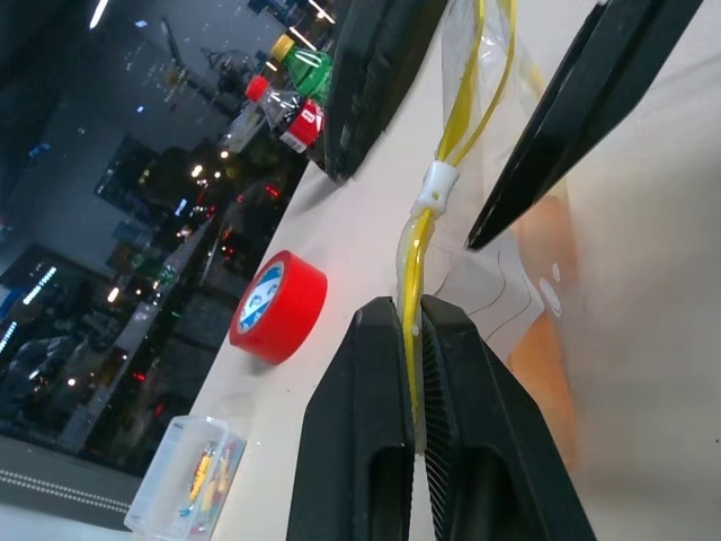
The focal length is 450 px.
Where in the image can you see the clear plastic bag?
(495, 281)

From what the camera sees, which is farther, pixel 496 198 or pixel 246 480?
pixel 246 480

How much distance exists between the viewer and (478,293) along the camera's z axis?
0.429 ft

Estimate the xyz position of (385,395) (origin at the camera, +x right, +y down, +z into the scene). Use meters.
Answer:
(0.004, 0.018, 0.065)

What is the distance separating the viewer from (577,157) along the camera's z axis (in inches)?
3.50

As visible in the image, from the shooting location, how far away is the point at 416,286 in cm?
8.9

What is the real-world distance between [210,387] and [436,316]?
1.820 feet

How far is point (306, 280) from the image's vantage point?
1.410 ft

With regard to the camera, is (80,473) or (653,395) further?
(80,473)

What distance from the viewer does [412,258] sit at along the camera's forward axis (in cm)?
9.2

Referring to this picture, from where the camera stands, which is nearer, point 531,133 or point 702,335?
point 531,133

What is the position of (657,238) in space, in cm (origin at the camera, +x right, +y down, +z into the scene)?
(12.4, -1.5, 18.5)

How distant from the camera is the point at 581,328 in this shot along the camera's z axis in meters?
0.190

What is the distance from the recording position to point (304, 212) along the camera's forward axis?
0.653m

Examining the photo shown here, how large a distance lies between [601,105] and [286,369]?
37.9 centimetres

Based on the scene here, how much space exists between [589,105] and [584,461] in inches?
5.24

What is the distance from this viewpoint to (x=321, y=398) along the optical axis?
0.226 feet

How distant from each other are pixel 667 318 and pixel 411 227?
0.126 m
